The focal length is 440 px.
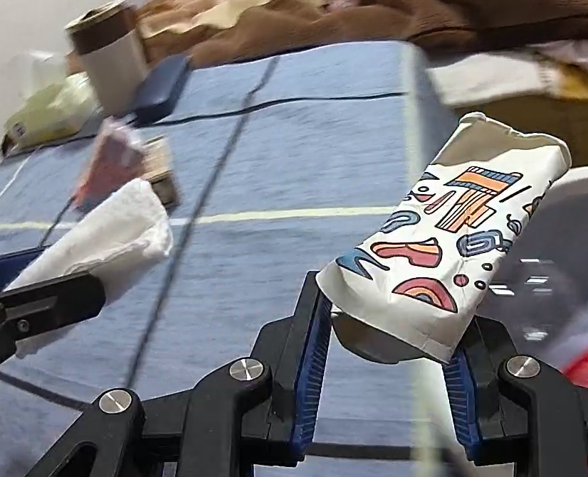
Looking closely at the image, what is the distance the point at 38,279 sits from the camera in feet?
0.50

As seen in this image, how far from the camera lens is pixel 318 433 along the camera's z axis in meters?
0.18

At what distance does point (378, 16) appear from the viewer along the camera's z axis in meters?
0.64

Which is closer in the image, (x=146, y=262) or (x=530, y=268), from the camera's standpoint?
(x=146, y=262)

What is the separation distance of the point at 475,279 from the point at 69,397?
0.808ft

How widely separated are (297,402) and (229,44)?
0.71 metres

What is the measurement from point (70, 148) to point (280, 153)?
0.981 feet

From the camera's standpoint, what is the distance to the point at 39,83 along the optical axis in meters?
0.50

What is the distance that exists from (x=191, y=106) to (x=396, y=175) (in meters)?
0.27

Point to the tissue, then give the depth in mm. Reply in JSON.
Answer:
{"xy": [115, 232], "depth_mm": 167}

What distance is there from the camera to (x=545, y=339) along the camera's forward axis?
0.20 metres

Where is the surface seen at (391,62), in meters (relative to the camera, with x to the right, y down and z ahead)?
(0.099, -0.183, 0.421)

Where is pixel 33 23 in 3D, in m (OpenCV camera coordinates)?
(-1.072, -0.771, 1.346)

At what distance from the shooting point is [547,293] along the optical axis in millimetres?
208

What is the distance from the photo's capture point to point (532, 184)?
0.10 metres

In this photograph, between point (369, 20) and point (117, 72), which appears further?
point (369, 20)

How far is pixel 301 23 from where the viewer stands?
0.64m

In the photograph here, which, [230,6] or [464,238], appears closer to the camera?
[464,238]
